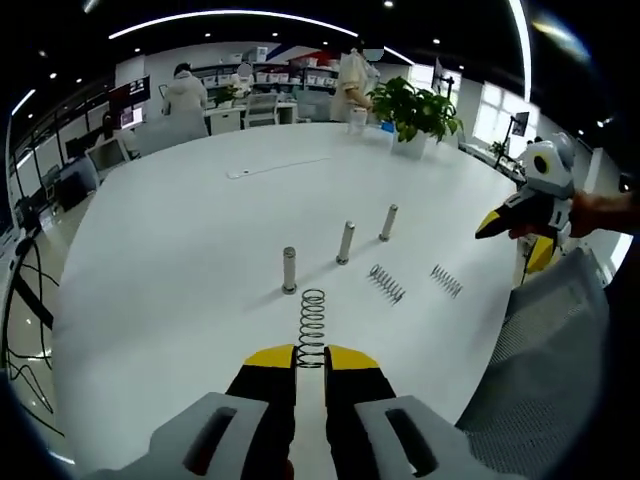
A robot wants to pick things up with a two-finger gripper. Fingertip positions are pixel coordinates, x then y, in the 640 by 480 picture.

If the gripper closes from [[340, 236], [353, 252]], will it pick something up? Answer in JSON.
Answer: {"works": true}

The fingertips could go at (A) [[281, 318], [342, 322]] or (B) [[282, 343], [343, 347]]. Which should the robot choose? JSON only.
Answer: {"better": "A", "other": "slips"}

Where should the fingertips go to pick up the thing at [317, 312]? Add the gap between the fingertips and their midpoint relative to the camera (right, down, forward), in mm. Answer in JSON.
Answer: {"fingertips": [[283, 318], [340, 319]], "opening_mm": 58, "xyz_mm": [-2, 71, 206]}

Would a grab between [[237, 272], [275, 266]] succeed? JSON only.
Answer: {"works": false, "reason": "misses"}

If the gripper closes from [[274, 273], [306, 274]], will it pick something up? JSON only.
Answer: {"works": true}

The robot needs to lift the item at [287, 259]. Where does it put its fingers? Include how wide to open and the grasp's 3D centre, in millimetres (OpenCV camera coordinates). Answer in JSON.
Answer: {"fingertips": [[270, 266], [311, 278]], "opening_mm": 45, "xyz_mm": [-25, 23, 216]}

